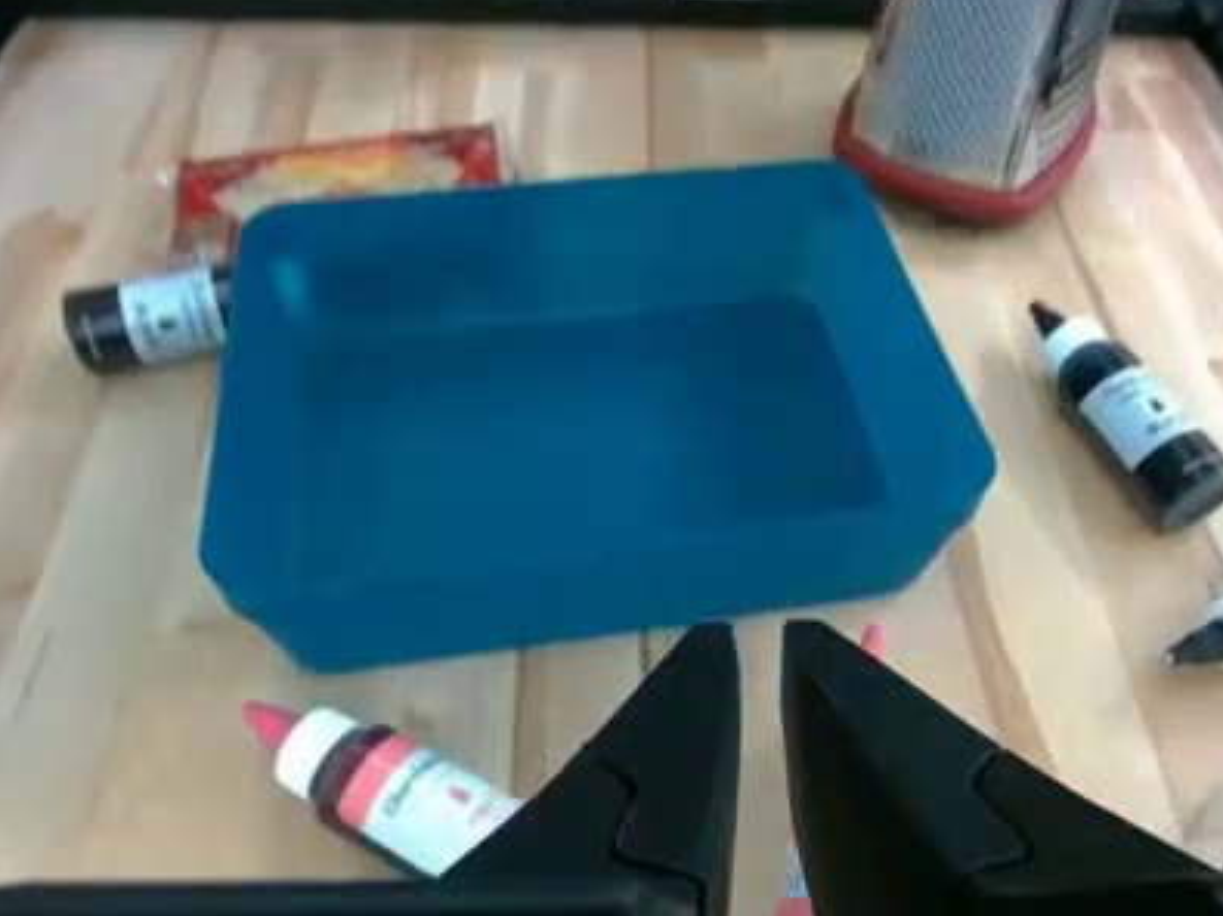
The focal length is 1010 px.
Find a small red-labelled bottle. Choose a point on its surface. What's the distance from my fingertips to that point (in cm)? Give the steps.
Where the fingertips would meet: pixel (782, 681), depth ≈ 10.9 cm
Small red-labelled bottle: pixel (400, 803), depth ≈ 28.8 cm
Forward = object depth - fingertip depth = 28.8 - 10.9 = 17.9 cm
Right of the fingertips ≈ -9.2 cm
Down from the fingertips ≈ 6.6 cm
Total distance = sqrt(forward^2 + right^2 + down^2) = sqrt(17.9^2 + (-9.2)^2 + 6.6^2) = 21.2 cm
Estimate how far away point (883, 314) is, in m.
0.41
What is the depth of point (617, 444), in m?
0.42
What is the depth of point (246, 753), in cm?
32.9
